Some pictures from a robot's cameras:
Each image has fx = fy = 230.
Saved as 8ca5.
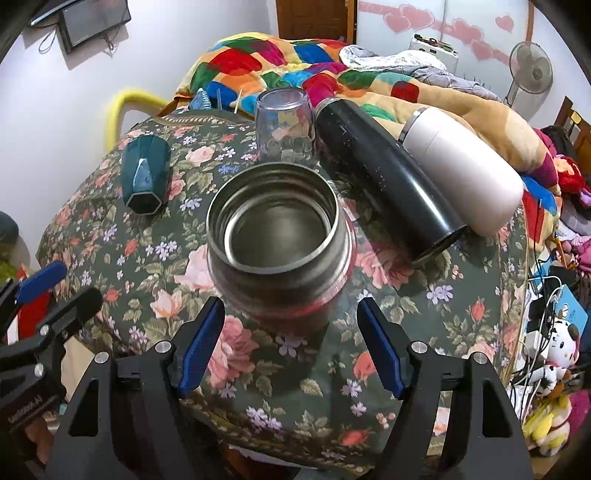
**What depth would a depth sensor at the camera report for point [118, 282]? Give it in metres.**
0.205 meters

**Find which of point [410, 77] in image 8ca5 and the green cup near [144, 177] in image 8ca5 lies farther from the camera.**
Point [410, 77] in image 8ca5

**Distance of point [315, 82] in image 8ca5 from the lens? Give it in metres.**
0.473 meters

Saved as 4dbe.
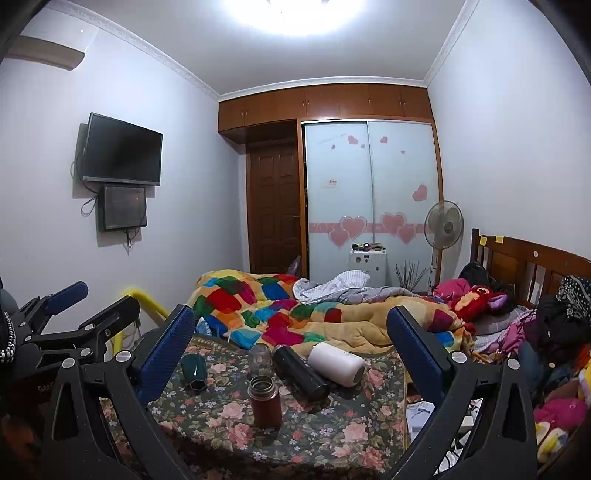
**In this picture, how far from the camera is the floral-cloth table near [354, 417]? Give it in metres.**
0.370 meters

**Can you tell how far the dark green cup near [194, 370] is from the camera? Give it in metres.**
0.478 meters

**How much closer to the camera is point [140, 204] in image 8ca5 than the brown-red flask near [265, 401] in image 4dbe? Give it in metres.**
0.122 meters

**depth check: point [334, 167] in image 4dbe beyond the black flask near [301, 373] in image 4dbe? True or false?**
True

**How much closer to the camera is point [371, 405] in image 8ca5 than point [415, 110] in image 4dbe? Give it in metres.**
1.795 meters

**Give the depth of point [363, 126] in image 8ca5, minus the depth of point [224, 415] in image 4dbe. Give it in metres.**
-0.198 meters

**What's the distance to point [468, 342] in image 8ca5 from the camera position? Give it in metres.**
0.142 meters

